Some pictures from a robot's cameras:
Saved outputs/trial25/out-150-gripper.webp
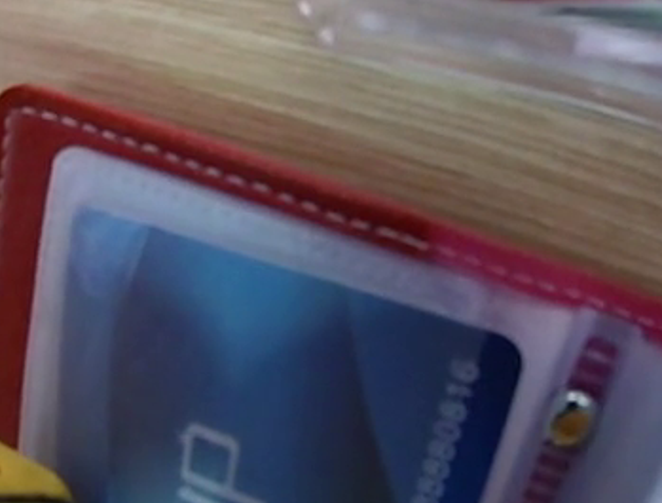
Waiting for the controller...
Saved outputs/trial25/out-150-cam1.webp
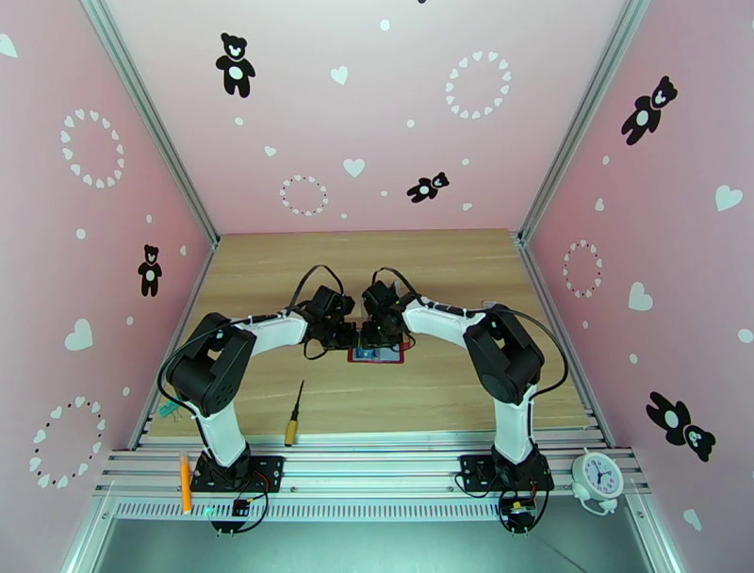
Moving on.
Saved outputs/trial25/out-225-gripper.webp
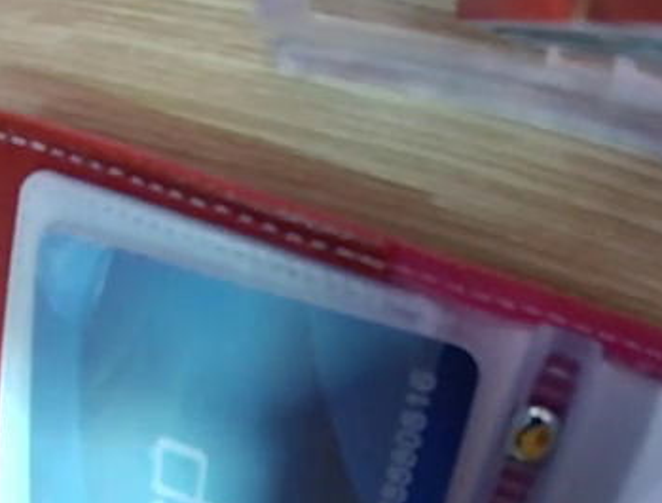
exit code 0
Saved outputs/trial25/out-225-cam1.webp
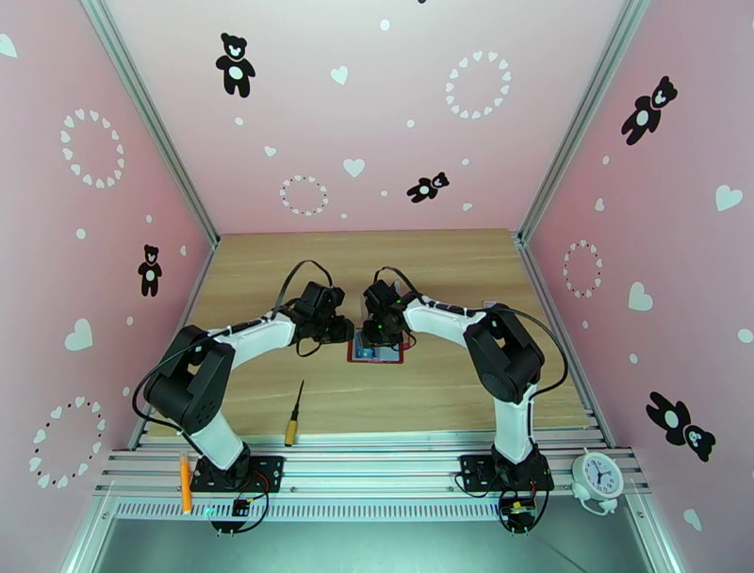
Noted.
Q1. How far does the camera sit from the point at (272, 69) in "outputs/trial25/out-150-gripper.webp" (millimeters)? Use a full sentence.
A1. By my estimate, the point at (272, 69) in "outputs/trial25/out-150-gripper.webp" is 91 mm from the camera.

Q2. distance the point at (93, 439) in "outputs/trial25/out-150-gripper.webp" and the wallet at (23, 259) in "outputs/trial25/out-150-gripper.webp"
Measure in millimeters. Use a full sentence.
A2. Measured point to point, the point at (93, 439) in "outputs/trial25/out-150-gripper.webp" and the wallet at (23, 259) in "outputs/trial25/out-150-gripper.webp" are 26 mm apart.

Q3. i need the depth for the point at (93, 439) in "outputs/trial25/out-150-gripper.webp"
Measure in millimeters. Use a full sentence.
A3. The point at (93, 439) in "outputs/trial25/out-150-gripper.webp" appears at a camera distance of 96 mm.

